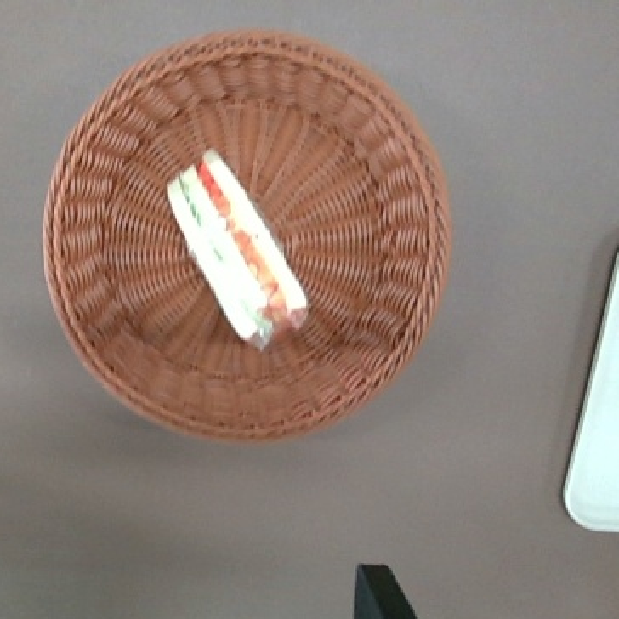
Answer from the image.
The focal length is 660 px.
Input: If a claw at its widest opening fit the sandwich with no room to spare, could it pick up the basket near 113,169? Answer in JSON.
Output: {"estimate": "no"}
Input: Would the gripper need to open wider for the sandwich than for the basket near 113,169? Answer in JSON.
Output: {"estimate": "no"}
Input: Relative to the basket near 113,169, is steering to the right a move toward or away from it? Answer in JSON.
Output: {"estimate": "away from"}
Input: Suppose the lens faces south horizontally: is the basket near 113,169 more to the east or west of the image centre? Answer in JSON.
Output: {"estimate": "east"}
